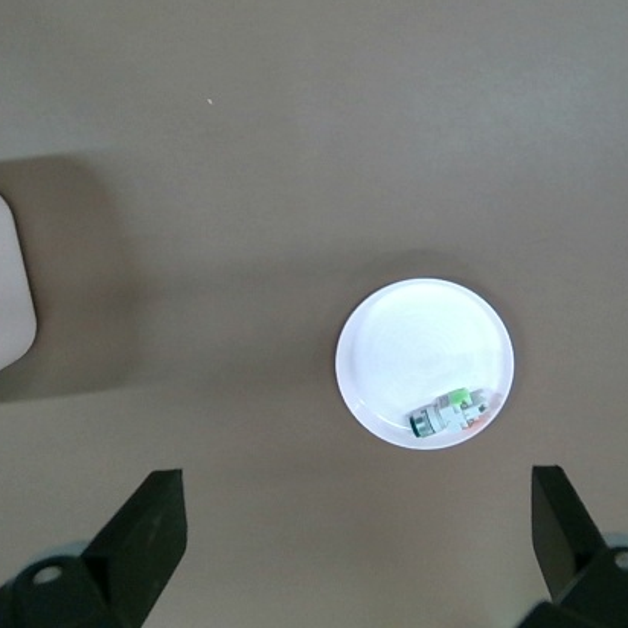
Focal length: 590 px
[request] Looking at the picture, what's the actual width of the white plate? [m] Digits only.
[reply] 0.18
